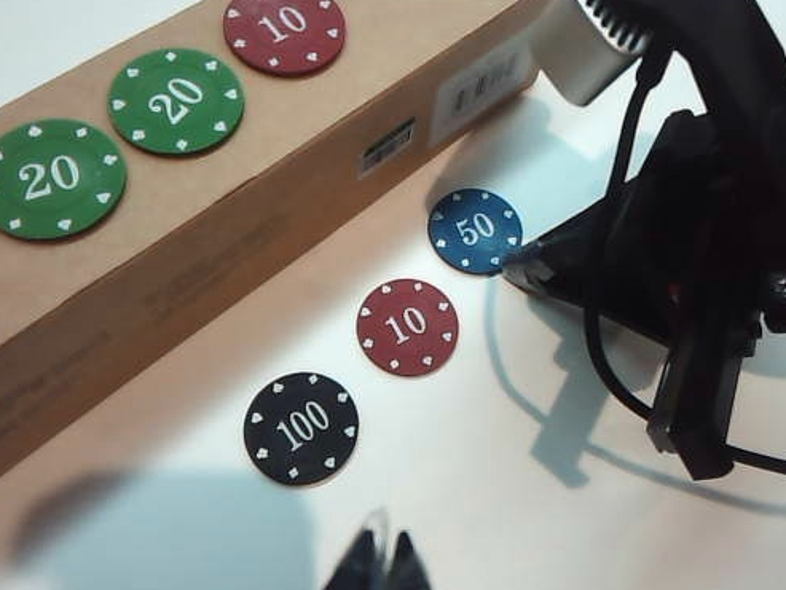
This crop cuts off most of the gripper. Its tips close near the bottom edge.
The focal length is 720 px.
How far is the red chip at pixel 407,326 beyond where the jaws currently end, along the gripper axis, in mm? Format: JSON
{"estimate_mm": 162}
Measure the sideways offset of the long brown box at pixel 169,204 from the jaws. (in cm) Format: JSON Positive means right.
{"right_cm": -7.2}
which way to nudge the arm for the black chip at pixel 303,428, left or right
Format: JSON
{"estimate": "left"}
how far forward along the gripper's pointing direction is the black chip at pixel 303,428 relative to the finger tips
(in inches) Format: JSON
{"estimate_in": 5.0}
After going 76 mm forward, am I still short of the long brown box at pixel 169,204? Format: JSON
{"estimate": true}
